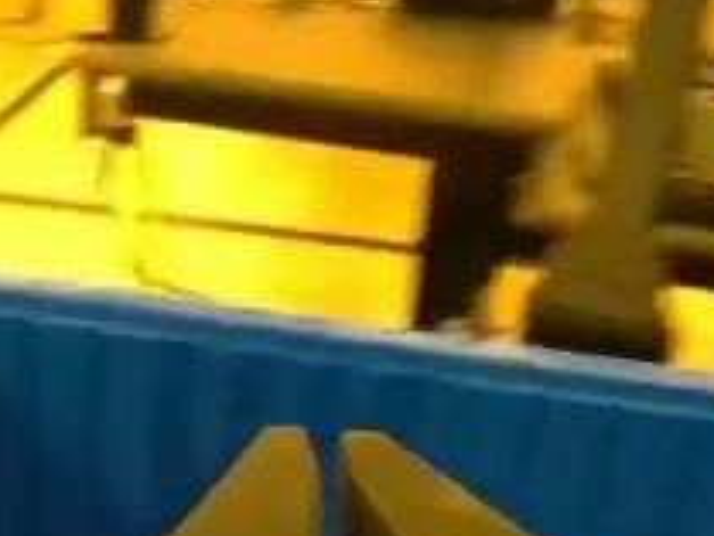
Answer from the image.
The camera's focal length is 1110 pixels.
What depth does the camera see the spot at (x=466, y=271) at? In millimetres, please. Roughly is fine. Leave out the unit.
1021
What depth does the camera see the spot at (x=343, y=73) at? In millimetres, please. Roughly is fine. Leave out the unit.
1013
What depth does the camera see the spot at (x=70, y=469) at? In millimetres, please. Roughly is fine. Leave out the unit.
553
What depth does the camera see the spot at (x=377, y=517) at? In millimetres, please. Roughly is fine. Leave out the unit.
86
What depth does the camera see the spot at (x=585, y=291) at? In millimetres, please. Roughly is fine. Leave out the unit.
653
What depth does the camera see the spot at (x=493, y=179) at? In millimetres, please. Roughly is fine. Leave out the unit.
990
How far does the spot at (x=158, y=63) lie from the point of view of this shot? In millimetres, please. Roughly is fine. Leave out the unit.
1001
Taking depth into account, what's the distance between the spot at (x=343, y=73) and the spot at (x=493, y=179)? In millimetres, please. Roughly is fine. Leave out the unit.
166
